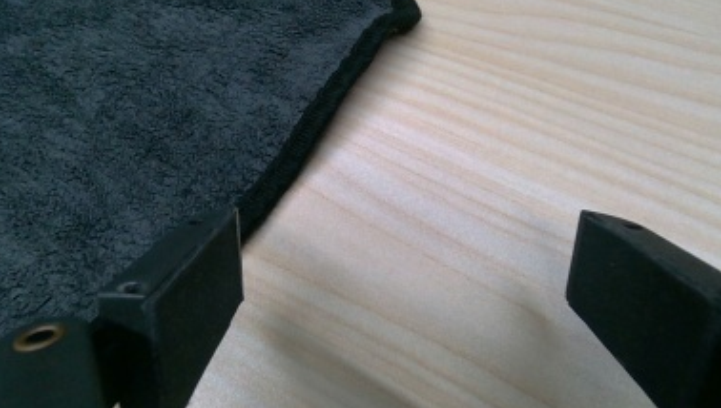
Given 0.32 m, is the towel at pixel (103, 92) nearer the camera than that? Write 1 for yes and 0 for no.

1

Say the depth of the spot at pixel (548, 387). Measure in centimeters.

10 cm

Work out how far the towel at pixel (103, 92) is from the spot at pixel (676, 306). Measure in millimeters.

177 mm

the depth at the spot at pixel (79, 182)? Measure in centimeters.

12 cm

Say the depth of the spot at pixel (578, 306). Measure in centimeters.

10 cm

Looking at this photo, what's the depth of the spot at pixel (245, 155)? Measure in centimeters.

14 cm

